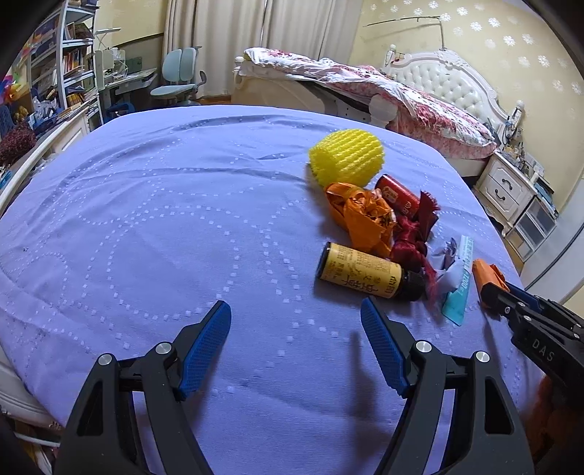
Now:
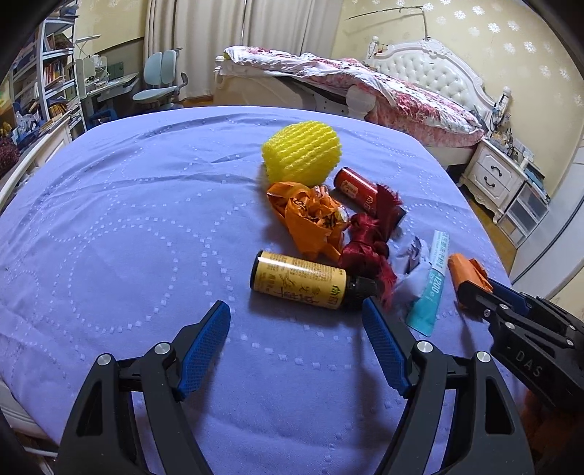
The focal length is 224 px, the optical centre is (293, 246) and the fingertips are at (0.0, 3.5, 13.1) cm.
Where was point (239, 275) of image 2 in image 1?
[302, 265]
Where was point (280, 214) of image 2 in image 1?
[338, 212]
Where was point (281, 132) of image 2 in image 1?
[332, 137]
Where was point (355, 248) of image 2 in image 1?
[405, 245]
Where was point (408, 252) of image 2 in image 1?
[443, 251]
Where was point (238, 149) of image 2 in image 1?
[281, 149]
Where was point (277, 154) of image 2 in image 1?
[334, 156]
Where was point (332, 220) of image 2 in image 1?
[386, 220]
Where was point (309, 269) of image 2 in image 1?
[371, 260]
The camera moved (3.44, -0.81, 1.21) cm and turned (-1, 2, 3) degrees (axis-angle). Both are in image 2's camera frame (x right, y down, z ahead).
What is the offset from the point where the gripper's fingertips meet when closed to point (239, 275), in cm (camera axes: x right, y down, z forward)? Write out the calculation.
Same point in image 1: (302, 265)
Lens distortion: small
With the camera's turn undone = (302, 265) rotated by (1, -2, -3) degrees = (295, 261)
Shift in x = 295 - 239 = 56 px
Pixels from centre = 295 - 293 = 2 px
Depth = (focal length * move right - pixels from centre * move ahead) / shift = (224 * 3.44 - 2 * 1.21) / 56 = (770.56 - 2.42) / 56 = 768.14 / 56 = 13.7 cm
Right of the camera: about -3.4 cm
Down from the camera: about 1.9 cm
From the fingertips = (right, down, depth) - fingertips = (-3.4, 1.9, 13.7) - (0.0, 3.5, 13.1) = (-3.4, -1.6, 0.6) cm
Would the fingertips close on that exact spot? maybe
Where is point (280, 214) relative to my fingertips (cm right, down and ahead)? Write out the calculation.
Same point in image 1: (338, 212)
Lens distortion: small
With the camera's turn undone = (338, 212) rotated by (1, -2, -3) degrees = (328, 206)
Shift in x = 328 - 280 = 48 px
Pixels from centre = 328 - 293 = 35 px
Depth = (focal length * move right - pixels from centre * move ahead) / shift = (224 * 3.44 - 35 * 1.21) / 48 = (770.56 - 42.35) / 48 = 728.21 / 48 = 15.2 cm
Right of the camera = (x - centre x) * depth / focal length = (280 - 293) * 15.2 / 224 = -0.9 cm
Down from the camera = (y - centre y) * depth / focal length = (214 - 246) * 15.2 / 224 = -2.2 cm
From the fingertips = (right, down, depth) - fingertips = (-0.9, -2.2, 15.2) - (0.0, 3.5, 13.1) = (-0.9, -5.7, 2.1) cm
Would the fingertips close on that exact spot? no
